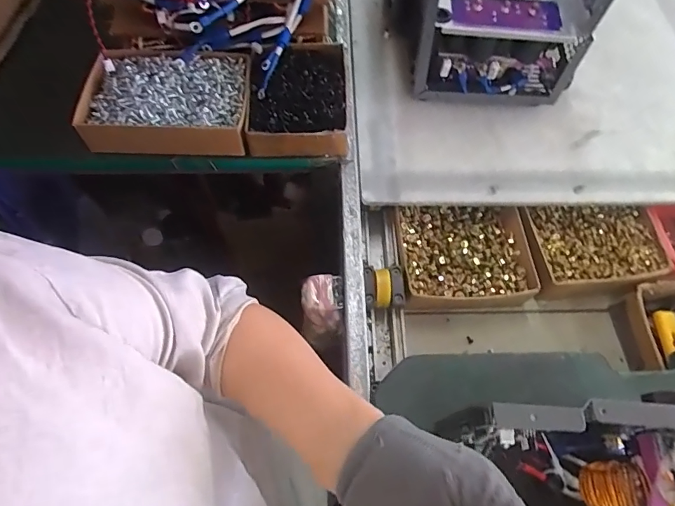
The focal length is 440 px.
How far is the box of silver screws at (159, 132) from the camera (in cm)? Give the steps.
Edges: (78, 100), (246, 106)
True size ≈ 23.3 cm
Apparent size = sqrt((246 - 78)^2 + (106 - 100)^2) = 168 px
Distance = focal length * true size / apparent size = 440 * 23.3 / 168 = 61.0 cm
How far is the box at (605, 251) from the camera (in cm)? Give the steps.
Edges: (531, 256), (661, 239)
True size ≈ 17.8 cm
Apparent size = sqrt((661 - 531)^2 + (256 - 239)^2) = 131 px
Distance = focal length * true size / apparent size = 440 * 17.8 / 131 = 59.8 cm
